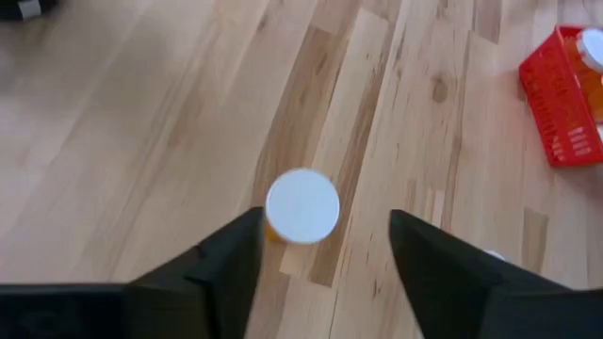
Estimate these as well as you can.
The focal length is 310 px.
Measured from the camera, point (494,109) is 33.6 cm away.
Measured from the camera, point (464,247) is 7.6 cm away.
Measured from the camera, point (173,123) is 24.1 cm away.
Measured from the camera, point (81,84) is 23.0 cm away.
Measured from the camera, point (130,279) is 20.7 cm away.
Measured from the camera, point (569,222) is 32.2 cm away.
